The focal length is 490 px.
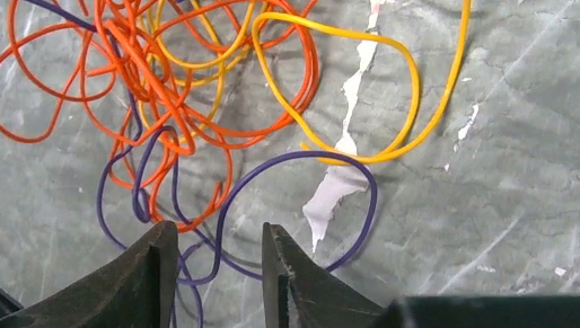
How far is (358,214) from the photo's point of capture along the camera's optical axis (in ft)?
0.537

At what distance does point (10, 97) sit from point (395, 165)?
0.696ft

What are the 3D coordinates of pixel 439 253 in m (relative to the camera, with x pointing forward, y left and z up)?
(0.152, -0.044, -0.027)

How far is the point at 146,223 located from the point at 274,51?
0.094m

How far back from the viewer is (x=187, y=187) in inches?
7.76

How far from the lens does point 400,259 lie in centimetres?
15.8

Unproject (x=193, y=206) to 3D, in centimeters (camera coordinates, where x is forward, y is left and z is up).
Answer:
(19.6, 4.0, -1.8)

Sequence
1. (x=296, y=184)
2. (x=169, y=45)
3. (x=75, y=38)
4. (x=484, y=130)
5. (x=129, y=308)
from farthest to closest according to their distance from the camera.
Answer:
1. (x=75, y=38)
2. (x=169, y=45)
3. (x=296, y=184)
4. (x=484, y=130)
5. (x=129, y=308)

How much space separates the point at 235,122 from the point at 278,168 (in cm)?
2.5

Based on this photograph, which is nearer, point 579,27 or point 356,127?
point 579,27

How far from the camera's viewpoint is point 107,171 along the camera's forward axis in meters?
0.218

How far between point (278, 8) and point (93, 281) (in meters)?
0.114

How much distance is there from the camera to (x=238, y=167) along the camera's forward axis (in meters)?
0.185

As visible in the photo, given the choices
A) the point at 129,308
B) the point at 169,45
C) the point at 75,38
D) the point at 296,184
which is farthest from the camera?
the point at 75,38

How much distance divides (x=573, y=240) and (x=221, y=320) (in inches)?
4.87

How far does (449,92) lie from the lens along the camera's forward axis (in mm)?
149

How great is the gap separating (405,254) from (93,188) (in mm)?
148

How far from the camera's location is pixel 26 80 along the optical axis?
0.246 meters

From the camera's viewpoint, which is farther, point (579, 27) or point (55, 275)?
point (55, 275)

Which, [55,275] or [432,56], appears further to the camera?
[55,275]

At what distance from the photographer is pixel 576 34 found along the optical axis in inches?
5.28

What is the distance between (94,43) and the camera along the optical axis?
21.6cm

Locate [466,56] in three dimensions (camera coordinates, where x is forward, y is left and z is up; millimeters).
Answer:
(147, -50, 31)
